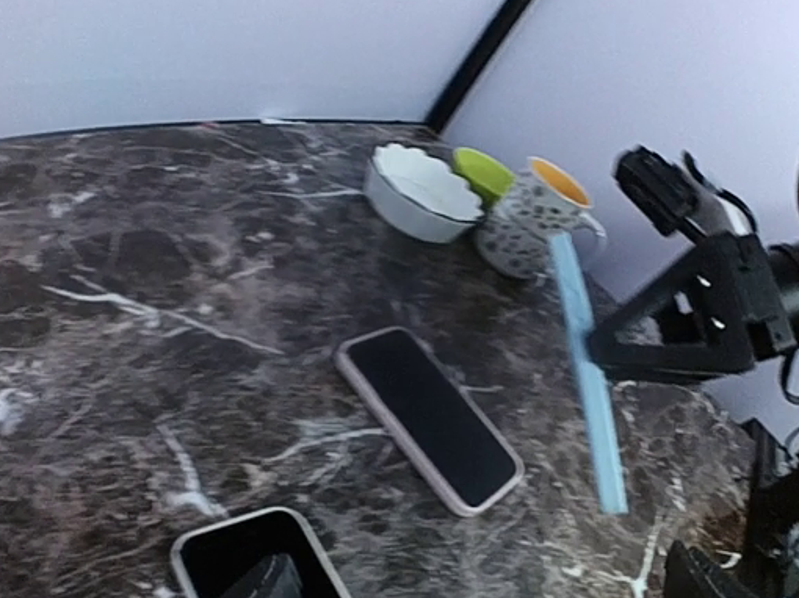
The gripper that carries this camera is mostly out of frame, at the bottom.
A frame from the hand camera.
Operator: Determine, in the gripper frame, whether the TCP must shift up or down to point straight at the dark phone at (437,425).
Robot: down
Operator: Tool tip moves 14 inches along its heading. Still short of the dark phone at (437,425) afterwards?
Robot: nope
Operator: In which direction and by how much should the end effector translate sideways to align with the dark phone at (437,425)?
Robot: 2.7 centimeters to the left
